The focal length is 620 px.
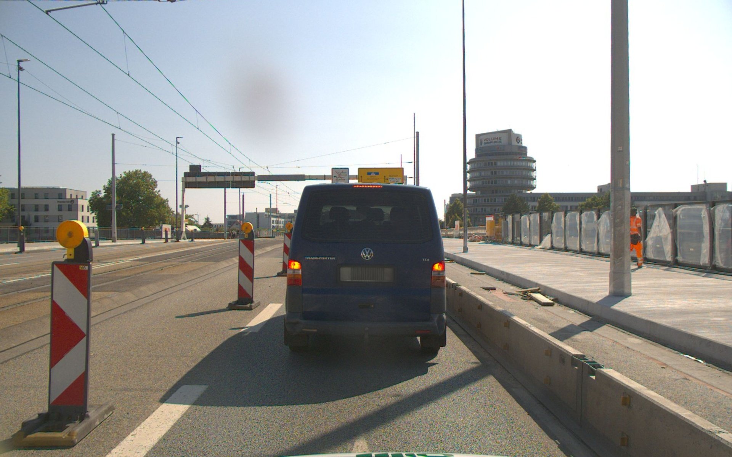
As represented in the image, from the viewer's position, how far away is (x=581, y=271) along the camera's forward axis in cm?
1733

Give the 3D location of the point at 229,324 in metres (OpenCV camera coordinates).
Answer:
(-2.15, 1.43, 9.31)

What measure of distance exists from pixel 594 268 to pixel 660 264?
8.40 ft

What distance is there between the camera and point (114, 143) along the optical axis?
57.9 metres

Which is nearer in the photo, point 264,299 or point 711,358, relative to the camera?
point 711,358

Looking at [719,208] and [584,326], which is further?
[719,208]

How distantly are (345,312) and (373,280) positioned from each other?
1.48ft

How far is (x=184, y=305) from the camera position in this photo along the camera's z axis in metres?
11.3

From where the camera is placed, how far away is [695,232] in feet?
59.2

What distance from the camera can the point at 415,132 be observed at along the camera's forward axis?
57602mm

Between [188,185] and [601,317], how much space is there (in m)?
74.4

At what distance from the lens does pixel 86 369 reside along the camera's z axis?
458 centimetres

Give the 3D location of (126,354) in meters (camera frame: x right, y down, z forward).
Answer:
(-2.80, 1.41, 7.02)

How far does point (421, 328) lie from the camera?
662cm

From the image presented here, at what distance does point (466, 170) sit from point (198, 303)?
813 inches

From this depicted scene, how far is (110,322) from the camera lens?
928 cm

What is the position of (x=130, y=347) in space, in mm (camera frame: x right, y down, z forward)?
(-2947, 1423, 7511)

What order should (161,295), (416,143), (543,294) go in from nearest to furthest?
(161,295) < (543,294) < (416,143)

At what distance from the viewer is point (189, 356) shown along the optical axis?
7071 mm

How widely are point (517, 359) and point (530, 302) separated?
6.00 meters

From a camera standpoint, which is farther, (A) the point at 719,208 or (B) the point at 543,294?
(A) the point at 719,208

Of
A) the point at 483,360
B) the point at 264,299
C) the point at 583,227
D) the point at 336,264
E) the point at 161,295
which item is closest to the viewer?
the point at 336,264

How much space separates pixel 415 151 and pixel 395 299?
51.7m
